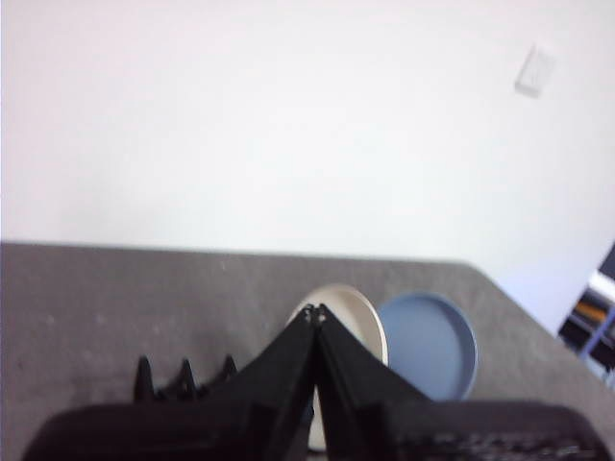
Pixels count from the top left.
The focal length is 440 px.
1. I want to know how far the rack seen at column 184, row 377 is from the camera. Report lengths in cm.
Estimated at 54.9 cm.
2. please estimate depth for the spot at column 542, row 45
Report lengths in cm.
The depth is 94.9 cm.
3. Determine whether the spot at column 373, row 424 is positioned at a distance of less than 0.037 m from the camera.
No.
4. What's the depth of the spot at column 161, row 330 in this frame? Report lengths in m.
The spot at column 161, row 330 sits about 0.681 m away.
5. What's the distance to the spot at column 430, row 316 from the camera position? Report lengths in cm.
The spot at column 430, row 316 sits about 67.4 cm away.
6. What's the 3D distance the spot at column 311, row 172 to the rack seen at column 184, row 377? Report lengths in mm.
495 mm or so.
